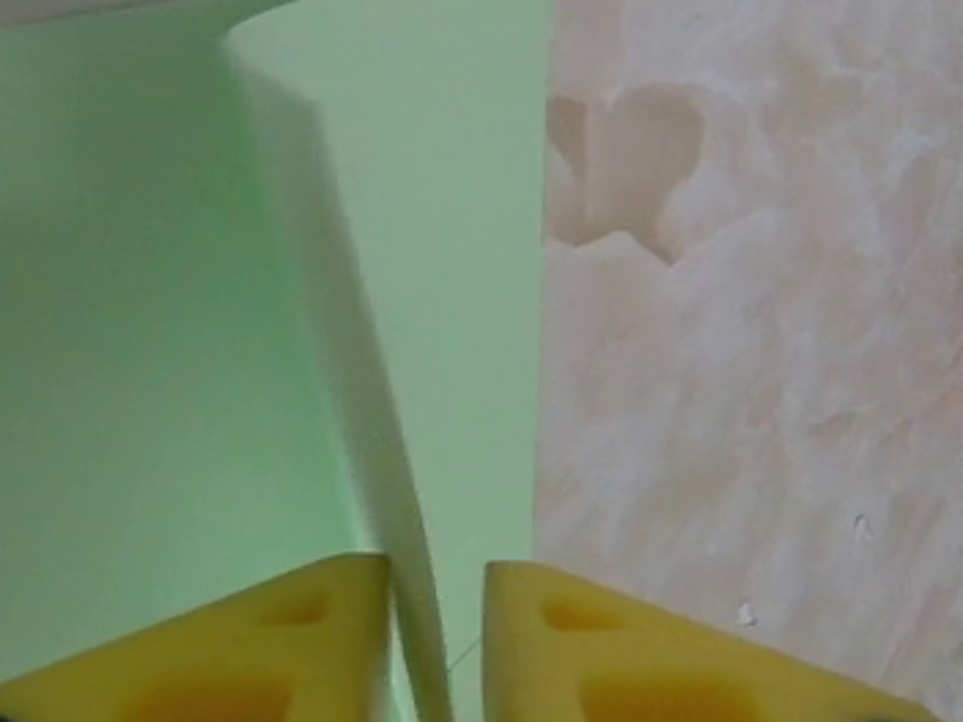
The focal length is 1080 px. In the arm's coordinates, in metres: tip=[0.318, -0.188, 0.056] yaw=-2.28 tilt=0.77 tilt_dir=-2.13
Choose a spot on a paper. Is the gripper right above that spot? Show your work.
Paper: pixel (48, 352)
Going straight down, the gripper lands at: (189, 432)
Error right in the image ≈ -0.014 m
Error up in the image ≈ 0.015 m
Image right, in the arm's axes = (cos(yaw), sin(yaw)) = (cos(-2.28), sin(-2.28)) = (-0.651, -0.759)
Image up, in the arm's axes = (-sin(yaw), cos(yaw)) = (0.759, -0.651)
Move = error right × image right + error up × image up = -0.014 × (-0.651, -0.759) + 0.015 × (0.759, -0.651) = (0.020, 0.001) m
Target = tip + move = (0.318, -0.188) + (0.020, 0.001) = (0.338, -0.187) m
Length of the move = √(0.020² + 0.001²) = 0.02002 m
Lined up (within 0.02 m)? 0.02002 ≥ 0.02, so no
